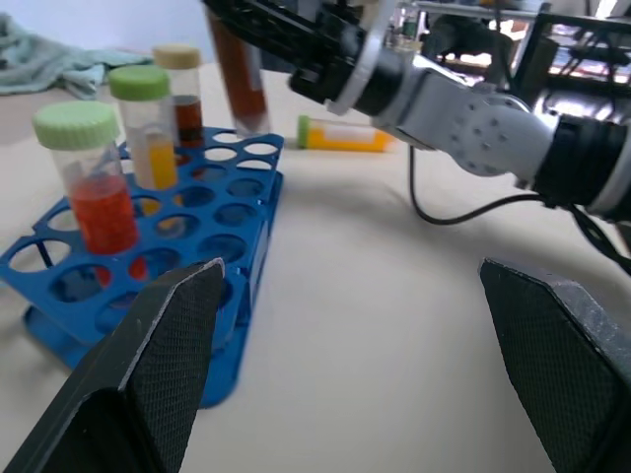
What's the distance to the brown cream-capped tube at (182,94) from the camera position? approximately 302 mm
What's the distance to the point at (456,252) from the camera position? approximately 304 mm
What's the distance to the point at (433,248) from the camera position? approximately 307 mm
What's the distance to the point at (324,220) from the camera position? approximately 330 mm
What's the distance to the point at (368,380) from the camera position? approximately 207 mm
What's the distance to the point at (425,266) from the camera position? approximately 288 mm
